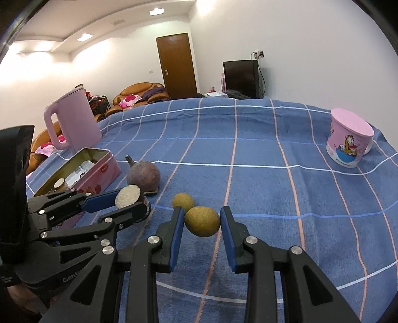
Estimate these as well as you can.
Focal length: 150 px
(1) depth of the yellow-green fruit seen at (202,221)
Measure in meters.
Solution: Maybe 0.110 meters.
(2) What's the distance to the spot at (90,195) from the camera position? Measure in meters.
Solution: Approximately 0.135 meters.
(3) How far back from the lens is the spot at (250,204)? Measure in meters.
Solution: That's 0.171 meters.
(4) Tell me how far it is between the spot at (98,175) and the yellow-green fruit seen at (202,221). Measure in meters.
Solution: Straight line: 0.206 meters.
